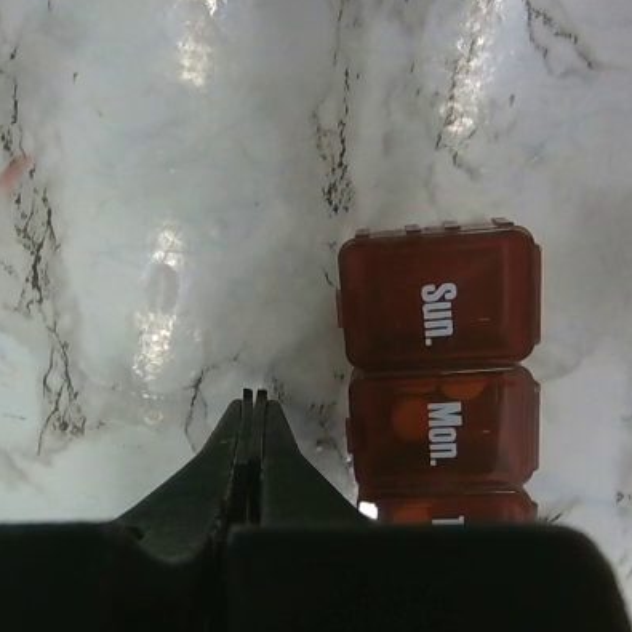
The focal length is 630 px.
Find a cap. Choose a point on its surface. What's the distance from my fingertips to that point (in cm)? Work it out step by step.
Where the fingertips would meet: at (257, 414), depth ≈ 14.9 cm
Cap: at (447, 295), depth ≈ 12.4 cm
Ahead = object depth − fingertip depth = 12.4 − 14.9 = -2.5 cm
Right of the fingertips ≈ 3.9 cm
Down from the fingertips ≈ -2.7 cm
Distance = √(ahead² + right² + down²) = √((-2.5)² + 3.9² + (-2.7)²) = 5.4 cm
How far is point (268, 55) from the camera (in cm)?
14.0
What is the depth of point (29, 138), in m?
0.152
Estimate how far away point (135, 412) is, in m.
0.169
